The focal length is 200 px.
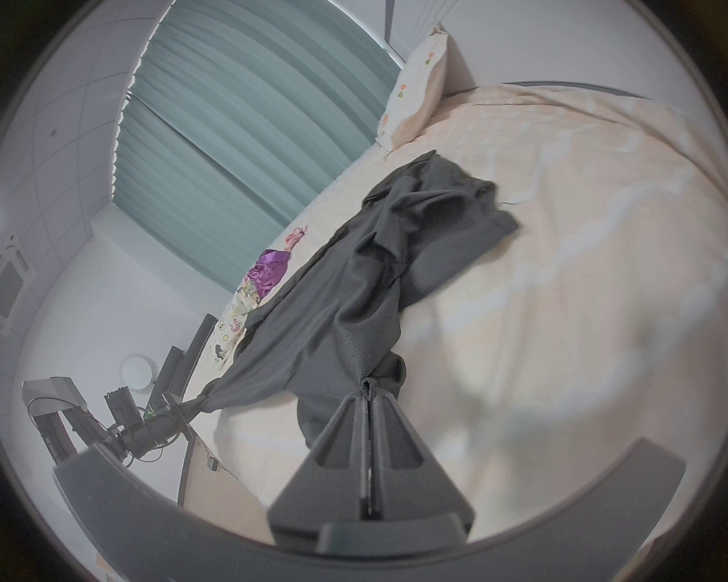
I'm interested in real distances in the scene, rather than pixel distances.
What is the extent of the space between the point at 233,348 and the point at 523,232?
713 millimetres

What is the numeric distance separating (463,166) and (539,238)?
179 mm

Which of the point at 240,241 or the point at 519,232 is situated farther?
the point at 240,241

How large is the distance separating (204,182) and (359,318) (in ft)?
7.561

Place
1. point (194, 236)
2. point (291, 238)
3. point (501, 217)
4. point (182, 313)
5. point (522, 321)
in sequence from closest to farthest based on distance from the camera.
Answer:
point (522, 321)
point (501, 217)
point (291, 238)
point (194, 236)
point (182, 313)

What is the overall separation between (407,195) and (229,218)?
2.252m

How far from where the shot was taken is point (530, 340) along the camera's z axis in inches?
3.29

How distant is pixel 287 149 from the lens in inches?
50.73

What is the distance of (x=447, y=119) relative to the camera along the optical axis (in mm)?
401

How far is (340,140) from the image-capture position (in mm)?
1250

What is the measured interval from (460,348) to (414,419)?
0.052 m

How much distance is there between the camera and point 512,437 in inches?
2.56

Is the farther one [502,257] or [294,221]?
[294,221]

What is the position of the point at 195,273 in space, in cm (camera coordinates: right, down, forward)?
(-246.5, -25.7, 233.9)

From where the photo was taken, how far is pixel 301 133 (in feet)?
3.942

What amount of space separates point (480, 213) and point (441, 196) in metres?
0.038

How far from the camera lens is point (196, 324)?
2298mm

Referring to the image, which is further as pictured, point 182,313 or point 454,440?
point 182,313

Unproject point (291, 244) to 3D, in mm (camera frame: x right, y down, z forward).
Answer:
(-270, -173, 700)

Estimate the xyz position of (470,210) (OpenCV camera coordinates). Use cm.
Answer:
(9.6, -7.2, 15.5)

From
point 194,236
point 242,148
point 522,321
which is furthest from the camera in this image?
point 194,236

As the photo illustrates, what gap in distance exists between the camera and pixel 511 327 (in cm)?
9.4

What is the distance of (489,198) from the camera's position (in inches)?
6.23
